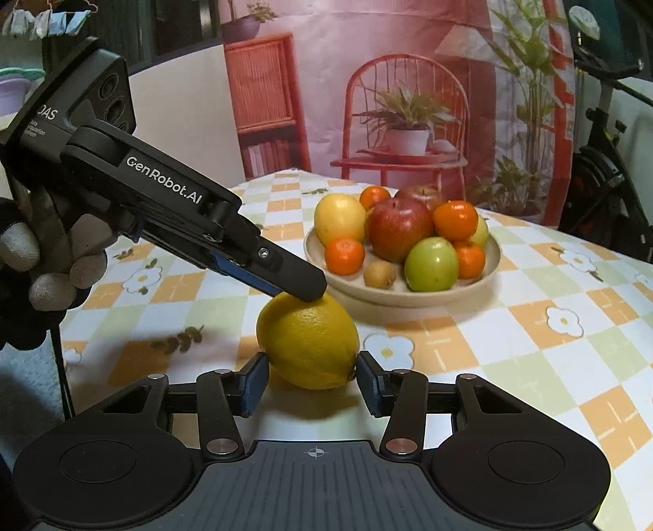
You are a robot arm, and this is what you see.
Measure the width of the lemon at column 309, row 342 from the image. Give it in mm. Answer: Around 49mm
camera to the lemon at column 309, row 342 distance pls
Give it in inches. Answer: Around 5.2in
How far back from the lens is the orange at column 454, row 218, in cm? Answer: Around 24.0cm
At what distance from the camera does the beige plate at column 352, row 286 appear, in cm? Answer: Around 22.5cm
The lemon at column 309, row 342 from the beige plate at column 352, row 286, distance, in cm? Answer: Around 10.0cm
